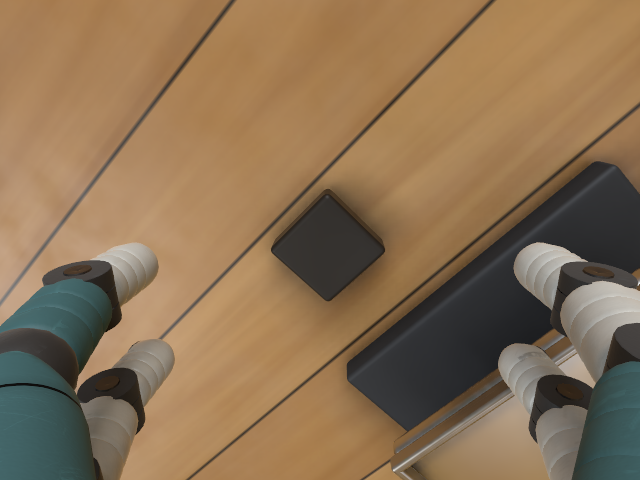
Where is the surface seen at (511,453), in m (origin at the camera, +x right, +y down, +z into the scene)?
(0.090, 0.101, 0.185)

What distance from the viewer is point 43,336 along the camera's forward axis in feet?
0.249

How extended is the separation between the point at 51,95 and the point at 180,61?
0.074m

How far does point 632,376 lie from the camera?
0.205 ft

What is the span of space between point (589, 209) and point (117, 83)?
0.252 m

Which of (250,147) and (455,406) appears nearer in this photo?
(455,406)

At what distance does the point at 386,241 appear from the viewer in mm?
229

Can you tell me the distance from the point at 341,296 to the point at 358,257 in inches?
1.53

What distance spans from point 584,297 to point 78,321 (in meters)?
0.114

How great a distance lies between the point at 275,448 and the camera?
0.286 meters

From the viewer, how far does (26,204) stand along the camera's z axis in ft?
0.758

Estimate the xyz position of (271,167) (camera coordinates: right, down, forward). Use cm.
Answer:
(-2.7, -4.0, 21.8)

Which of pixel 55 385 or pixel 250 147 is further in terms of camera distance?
pixel 250 147

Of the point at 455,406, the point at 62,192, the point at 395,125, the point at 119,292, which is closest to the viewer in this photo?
the point at 119,292

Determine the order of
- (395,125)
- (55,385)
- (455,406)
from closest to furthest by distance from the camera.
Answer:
(55,385) → (455,406) → (395,125)

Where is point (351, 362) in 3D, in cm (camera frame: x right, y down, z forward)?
(2.0, 7.8, 25.1)

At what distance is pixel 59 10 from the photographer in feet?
0.643

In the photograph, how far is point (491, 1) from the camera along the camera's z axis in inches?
7.35

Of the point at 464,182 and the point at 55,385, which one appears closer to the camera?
the point at 55,385

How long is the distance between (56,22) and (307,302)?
0.653 feet

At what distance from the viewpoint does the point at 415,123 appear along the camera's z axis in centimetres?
20.7

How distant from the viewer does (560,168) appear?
0.692 feet

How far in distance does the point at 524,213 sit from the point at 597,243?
1.48 inches
